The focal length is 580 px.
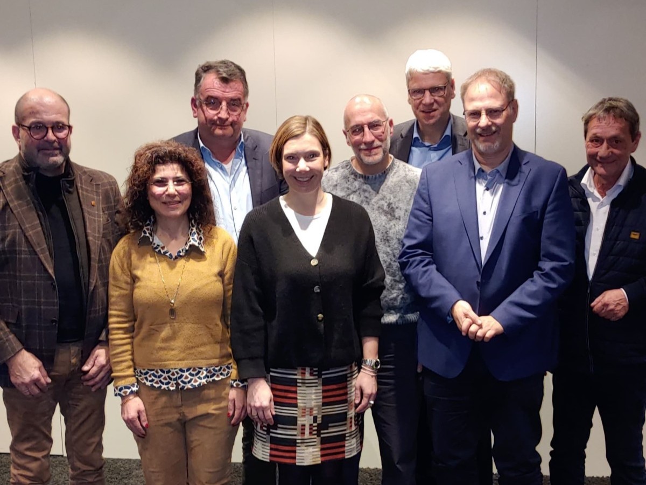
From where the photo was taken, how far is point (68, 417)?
91.2 inches

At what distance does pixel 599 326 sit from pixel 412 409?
80 centimetres

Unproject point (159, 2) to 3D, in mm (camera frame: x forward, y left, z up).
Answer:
(3465, 974, 1429)

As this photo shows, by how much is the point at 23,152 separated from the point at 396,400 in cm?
171

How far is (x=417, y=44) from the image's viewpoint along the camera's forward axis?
336 cm

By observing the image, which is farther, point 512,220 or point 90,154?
point 90,154

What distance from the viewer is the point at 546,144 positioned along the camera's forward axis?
11.0ft

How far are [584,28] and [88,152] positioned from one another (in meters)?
3.02

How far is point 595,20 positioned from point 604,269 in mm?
1726

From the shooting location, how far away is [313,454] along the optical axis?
1.99m

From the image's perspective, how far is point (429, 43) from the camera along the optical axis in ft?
11.0

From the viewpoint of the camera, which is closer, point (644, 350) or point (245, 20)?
point (644, 350)

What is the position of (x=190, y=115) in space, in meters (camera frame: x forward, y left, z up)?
(3.55, 0.81, 0.77)

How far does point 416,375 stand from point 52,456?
270 cm

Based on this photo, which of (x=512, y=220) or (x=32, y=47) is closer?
(x=512, y=220)

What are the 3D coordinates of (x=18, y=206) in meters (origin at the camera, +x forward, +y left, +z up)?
(2.17, 1.14, 0.14)

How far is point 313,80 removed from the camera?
345 centimetres

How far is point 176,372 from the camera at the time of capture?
2031 millimetres

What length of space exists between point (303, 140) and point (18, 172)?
1119 mm

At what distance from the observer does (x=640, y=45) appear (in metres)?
3.24

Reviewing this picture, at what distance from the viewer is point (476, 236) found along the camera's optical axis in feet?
6.75
